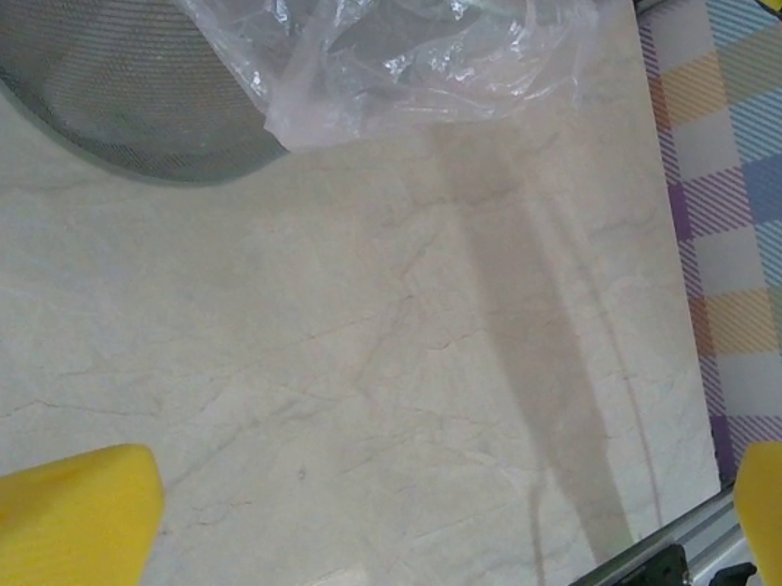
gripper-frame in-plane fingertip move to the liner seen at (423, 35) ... 0.6 cm to the left; 5.7 cm up
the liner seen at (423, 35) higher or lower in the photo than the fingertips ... higher
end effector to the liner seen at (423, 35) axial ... 10.4 cm
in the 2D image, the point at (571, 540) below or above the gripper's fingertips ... below
